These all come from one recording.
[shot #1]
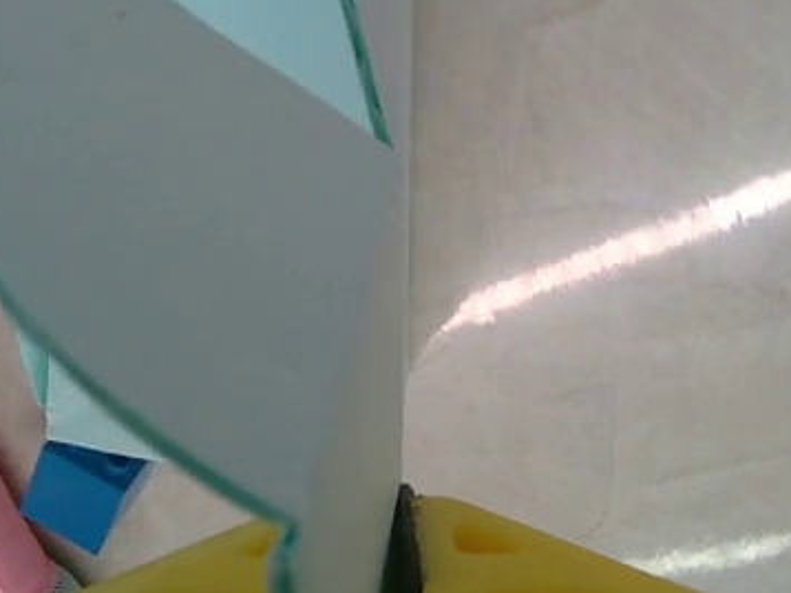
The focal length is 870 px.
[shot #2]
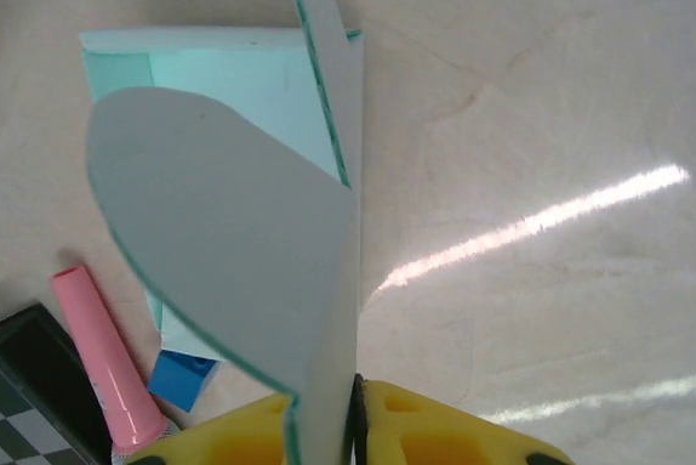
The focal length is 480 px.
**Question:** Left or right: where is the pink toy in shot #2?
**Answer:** Left.

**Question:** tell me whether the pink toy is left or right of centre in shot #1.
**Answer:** Left.

